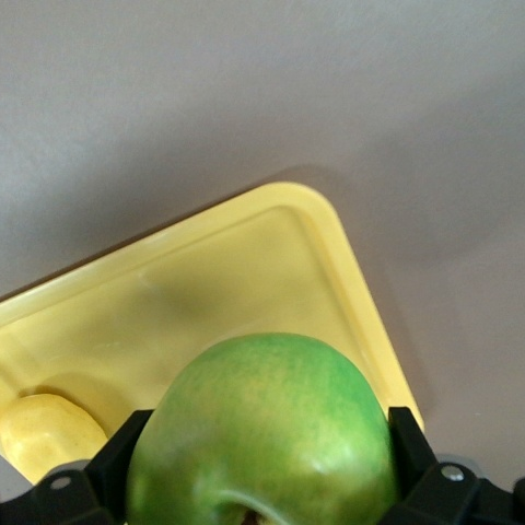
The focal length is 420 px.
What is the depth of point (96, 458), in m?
0.119
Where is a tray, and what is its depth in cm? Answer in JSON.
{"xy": [210, 284], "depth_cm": 30.9}
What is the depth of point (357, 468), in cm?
11.1
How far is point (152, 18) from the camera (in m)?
0.241
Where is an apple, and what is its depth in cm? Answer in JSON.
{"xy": [265, 432], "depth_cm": 10.9}
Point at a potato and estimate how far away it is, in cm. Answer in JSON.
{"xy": [46, 432], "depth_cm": 32.4}
